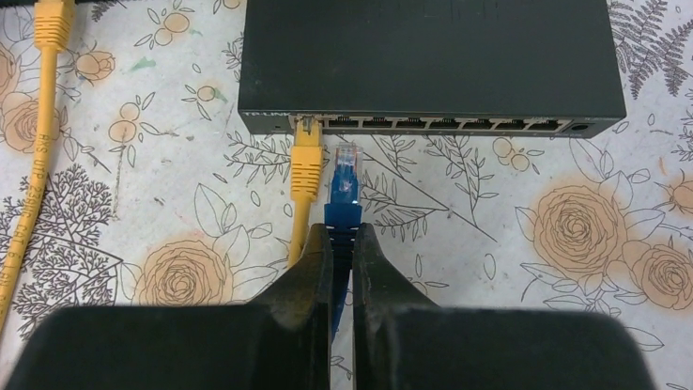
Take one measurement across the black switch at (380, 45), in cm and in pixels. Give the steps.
Real size ≈ 15.7 cm
Endpoints: (243, 45), (614, 45)
Size in the image = 614 − 243 = 371 px
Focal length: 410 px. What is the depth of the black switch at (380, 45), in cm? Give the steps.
Distance from the camera = focal length × real size / size in the image = 410 × 15.7 / 371 = 17.4 cm
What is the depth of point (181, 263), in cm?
17.2
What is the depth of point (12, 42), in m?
0.199
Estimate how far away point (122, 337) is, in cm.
3.3
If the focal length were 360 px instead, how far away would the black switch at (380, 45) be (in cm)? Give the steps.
Distance from the camera = focal length × real size / size in the image = 360 × 15.7 / 371 = 15.2 cm
